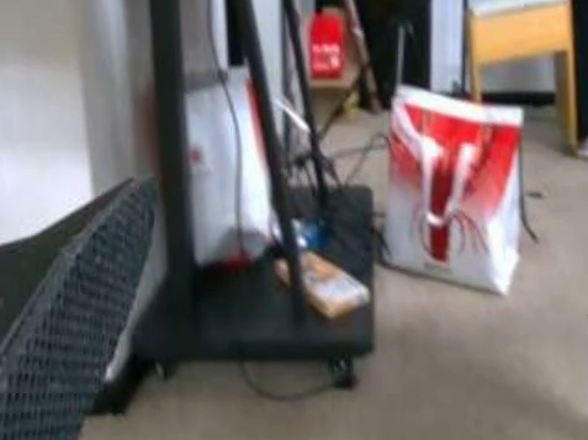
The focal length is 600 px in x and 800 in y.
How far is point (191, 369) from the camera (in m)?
1.061
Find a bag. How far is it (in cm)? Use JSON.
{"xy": [451, 229], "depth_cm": 128.7}
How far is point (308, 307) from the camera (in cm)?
107.3
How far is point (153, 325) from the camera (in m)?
1.028
